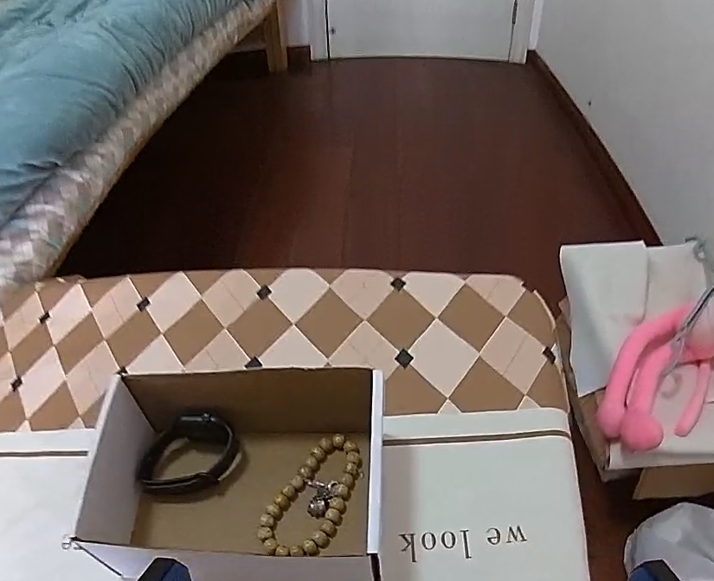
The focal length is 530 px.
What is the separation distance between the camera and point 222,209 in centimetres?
139.5

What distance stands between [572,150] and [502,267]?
2.272 feet

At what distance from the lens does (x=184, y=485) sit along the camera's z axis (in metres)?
0.327

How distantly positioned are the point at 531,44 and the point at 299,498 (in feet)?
7.701

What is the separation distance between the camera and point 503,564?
29.3cm

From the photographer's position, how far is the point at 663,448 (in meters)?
0.593

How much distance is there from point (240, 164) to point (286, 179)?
0.192 metres

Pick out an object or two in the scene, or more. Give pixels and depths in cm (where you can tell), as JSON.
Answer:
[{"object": "open cardboard box", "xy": [101, 466], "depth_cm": 29.4}, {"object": "black band", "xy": [188, 453]}, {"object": "pink plush toy", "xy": [707, 336], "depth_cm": 68.1}, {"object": "beaded bracelet", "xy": [313, 496]}]

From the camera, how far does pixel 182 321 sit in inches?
18.34

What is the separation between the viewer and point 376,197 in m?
1.393

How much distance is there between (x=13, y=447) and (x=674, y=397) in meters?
0.820

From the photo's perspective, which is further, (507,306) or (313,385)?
(507,306)

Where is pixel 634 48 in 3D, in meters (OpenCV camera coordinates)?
(0.693, -0.686, 1.176)

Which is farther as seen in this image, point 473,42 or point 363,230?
point 473,42

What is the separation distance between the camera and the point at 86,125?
2.322 feet

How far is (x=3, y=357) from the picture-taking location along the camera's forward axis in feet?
1.498

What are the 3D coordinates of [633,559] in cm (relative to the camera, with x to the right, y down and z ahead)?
(40.1, 37.4, 62.4)

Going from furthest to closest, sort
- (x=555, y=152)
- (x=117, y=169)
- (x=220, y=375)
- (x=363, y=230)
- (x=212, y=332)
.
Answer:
(x=555, y=152) > (x=363, y=230) > (x=117, y=169) > (x=212, y=332) > (x=220, y=375)
